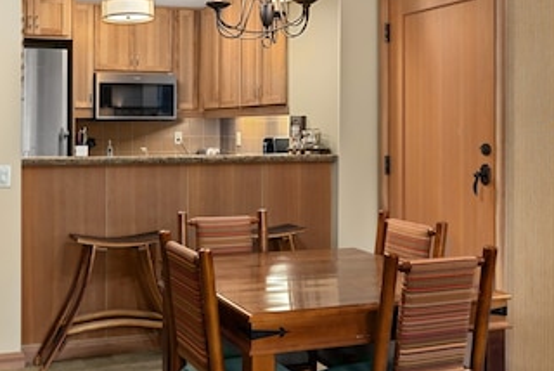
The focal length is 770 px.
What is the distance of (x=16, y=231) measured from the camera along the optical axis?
386 cm

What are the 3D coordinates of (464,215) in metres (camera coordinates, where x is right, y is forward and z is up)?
(0.96, 4.15, -0.16)

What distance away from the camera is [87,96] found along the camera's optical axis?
6305mm

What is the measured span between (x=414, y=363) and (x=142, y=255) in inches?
89.4

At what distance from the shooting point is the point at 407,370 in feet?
7.36

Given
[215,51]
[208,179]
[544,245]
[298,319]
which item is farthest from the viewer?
[215,51]

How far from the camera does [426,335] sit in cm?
223

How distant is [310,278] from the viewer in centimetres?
266

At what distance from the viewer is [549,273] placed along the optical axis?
360cm

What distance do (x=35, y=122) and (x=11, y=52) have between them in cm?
231

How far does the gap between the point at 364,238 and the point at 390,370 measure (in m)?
2.26

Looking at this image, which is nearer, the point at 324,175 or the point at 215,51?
the point at 324,175

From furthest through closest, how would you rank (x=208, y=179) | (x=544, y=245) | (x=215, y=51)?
1. (x=215, y=51)
2. (x=208, y=179)
3. (x=544, y=245)

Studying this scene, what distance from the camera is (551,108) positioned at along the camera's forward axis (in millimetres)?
3600

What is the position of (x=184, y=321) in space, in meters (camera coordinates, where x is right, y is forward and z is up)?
(-0.29, 2.33, -0.42)

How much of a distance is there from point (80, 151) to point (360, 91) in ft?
8.52

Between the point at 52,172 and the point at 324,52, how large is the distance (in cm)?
185

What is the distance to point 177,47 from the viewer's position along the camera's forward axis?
6.65 metres

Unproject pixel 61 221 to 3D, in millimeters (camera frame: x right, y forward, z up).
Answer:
(-1161, 4023, -190)

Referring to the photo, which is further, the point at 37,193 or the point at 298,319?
the point at 37,193

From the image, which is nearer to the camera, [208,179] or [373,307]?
[373,307]

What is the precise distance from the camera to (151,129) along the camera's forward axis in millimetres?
6814

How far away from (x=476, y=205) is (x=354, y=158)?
917 mm
